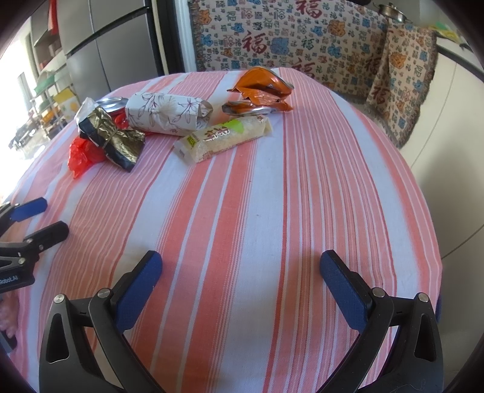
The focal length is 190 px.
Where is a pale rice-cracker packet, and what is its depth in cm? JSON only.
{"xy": [224, 136], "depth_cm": 15.3}
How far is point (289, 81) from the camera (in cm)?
26.6
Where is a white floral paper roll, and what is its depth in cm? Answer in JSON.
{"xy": [166, 113], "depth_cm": 14.5}
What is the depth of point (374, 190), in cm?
12.9
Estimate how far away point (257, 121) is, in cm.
16.4
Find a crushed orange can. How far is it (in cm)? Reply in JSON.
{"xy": [260, 91], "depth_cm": 15.7}
